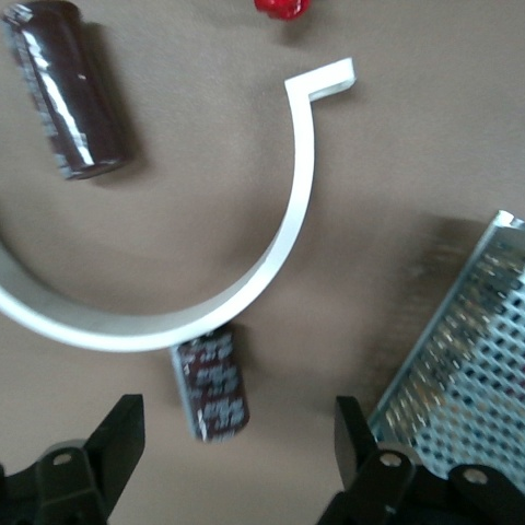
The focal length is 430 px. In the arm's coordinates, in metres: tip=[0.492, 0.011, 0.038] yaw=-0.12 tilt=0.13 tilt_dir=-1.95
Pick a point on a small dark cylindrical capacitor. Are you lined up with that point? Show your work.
Small dark cylindrical capacitor: pixel (210, 386)
Spot straight below the gripper: (244, 389)
Error right in the picture ≈ -0.014 m
Error up in the picture ≈ 0.005 m
Picture right, in the arm's axes = (cos(yaw), sin(yaw)) = (cos(-0.12), sin(-0.12)) = (0.993, -0.120)
Picture up, in the arm's axes = (-sin(yaw), cos(yaw)) = (0.120, 0.993)
Move = error right × picture right + error up × picture up = -0.014 × (0.993, -0.120) + 0.005 × (0.120, 0.993) = (-0.013, 0.007) m
Goal = tip + move = (0.492, 0.011) + (-0.013, 0.007) = (0.479, 0.018) m
Distance to move = √((-0.013)² + 0.007²) = 0.015 m
Lined up (within 0.02 m)? 0.015 < 0.02, so yes
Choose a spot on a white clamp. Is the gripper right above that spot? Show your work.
White clamp: pixel (130, 318)
Spot straight below the gripper: (244, 389)
Error right in the picture ≈ -0.055 m
Error up in the picture ≈ 0.030 m
Picture right, in the arm's axes = (cos(yaw), sin(yaw)) = (cos(-0.12), sin(-0.12)) = (0.993, -0.120)
Picture up, in the arm's axes = (-sin(yaw), cos(yaw)) = (0.120, 0.993)
Move = error right × picture right + error up × picture up = -0.055 × (0.993, -0.120) + 0.030 × (0.120, 0.993) = (-0.051, 0.036) m
Goal = tip + move = (0.492, 0.011) + (-0.051, 0.036) = (0.441, 0.047) m
Distance to move = √((-0.051)² + 0.036²) = 0.062 m
Lined up (within 0.02 m)? 0.062 ≥ 0.02, so no
